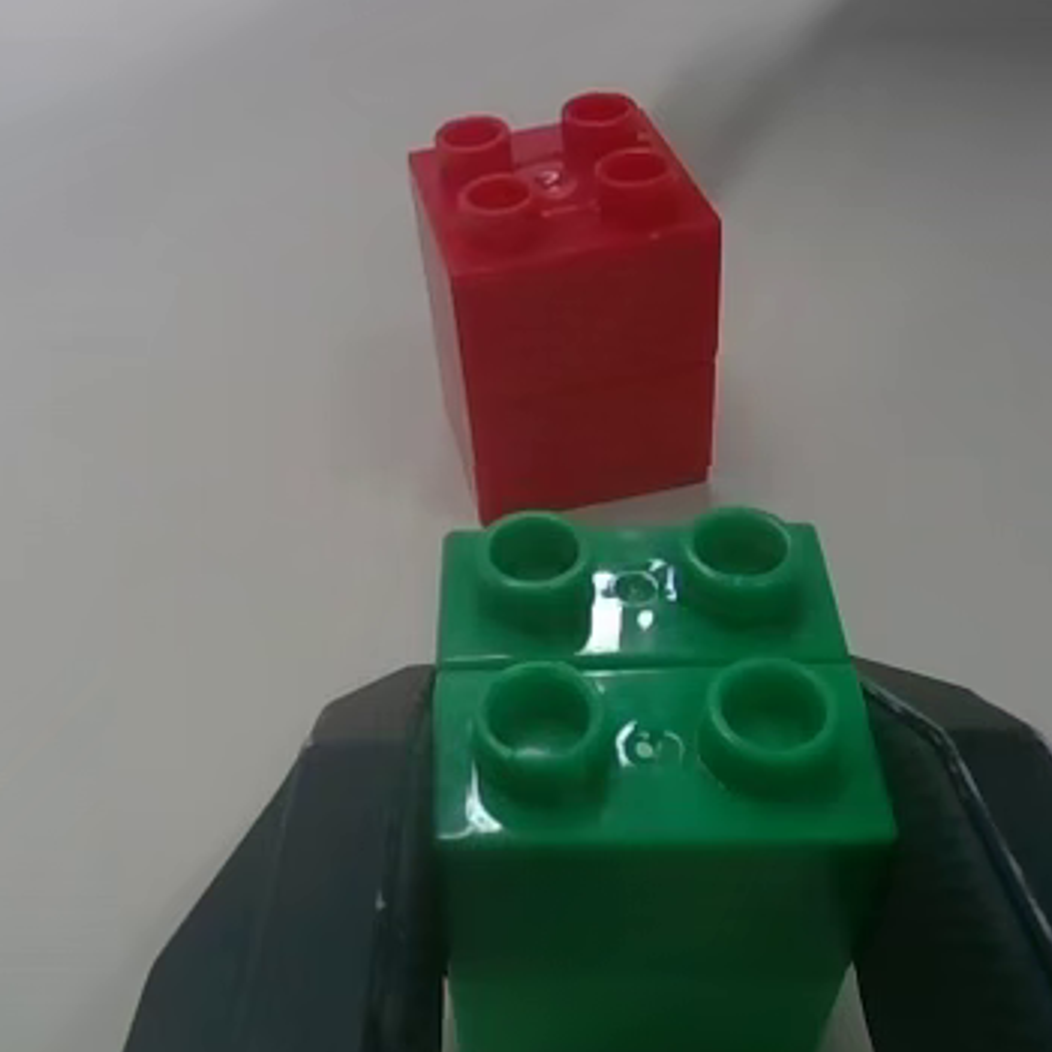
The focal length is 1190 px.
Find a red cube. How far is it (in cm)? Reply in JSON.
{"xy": [572, 241], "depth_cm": 13.3}
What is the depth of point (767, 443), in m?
0.157
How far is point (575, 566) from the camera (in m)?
0.088
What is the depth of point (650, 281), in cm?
13.5
